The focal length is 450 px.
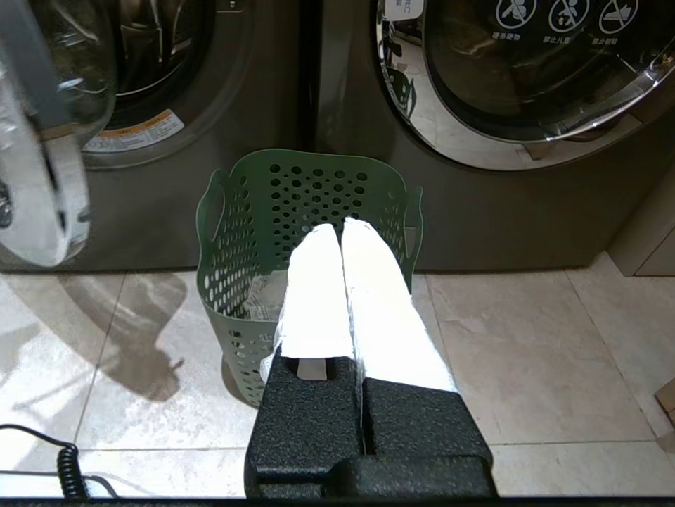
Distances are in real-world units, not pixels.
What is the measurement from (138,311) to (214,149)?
392 mm

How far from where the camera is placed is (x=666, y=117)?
2.767ft

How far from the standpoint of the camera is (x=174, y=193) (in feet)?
2.83

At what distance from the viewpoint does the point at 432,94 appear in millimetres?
741

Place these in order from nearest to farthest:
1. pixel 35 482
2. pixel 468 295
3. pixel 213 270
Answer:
pixel 35 482 → pixel 213 270 → pixel 468 295

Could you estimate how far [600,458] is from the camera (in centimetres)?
84.1

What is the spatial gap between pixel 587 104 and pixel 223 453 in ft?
2.80

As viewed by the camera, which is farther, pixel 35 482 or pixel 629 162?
pixel 629 162

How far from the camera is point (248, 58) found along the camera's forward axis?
2.366 ft

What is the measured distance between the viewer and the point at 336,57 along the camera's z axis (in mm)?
717

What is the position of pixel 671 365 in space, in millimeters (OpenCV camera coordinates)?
(686, 232, 994)

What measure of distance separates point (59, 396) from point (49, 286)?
28.3 centimetres

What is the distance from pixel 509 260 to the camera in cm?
108.4

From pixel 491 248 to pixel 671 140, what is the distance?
37.3 cm

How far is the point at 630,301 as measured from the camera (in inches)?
43.54

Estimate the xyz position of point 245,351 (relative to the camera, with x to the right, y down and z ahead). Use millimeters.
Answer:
(-133, 139, 644)

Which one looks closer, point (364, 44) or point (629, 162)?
point (364, 44)

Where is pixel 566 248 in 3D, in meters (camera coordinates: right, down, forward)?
(0.515, -0.013, 1.076)

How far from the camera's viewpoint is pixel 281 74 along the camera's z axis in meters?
0.75

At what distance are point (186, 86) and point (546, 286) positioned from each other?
0.90m

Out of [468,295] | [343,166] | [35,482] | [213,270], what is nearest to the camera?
[35,482]

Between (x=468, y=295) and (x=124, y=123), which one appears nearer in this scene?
(x=124, y=123)

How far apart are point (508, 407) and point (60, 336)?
0.89 meters
